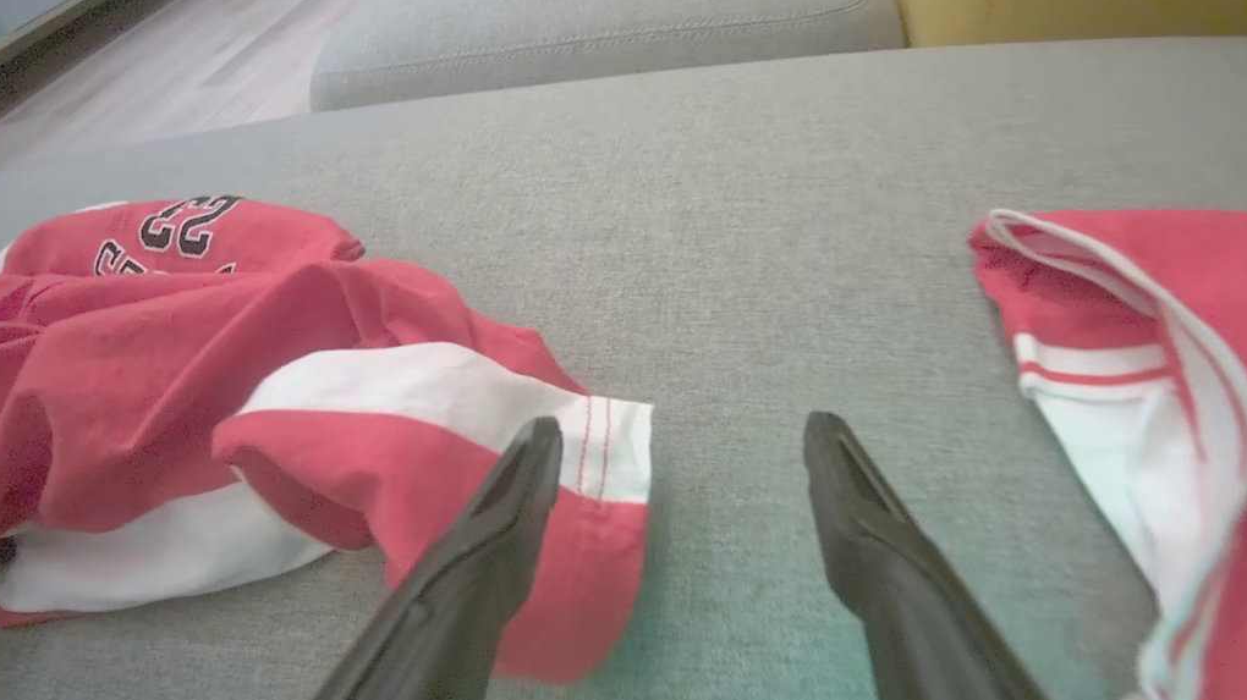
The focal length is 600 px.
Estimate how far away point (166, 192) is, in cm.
32.9
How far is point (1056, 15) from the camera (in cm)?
40.2
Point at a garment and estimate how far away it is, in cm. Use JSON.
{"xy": [55, 408], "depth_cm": 14.3}
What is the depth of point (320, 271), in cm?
14.1
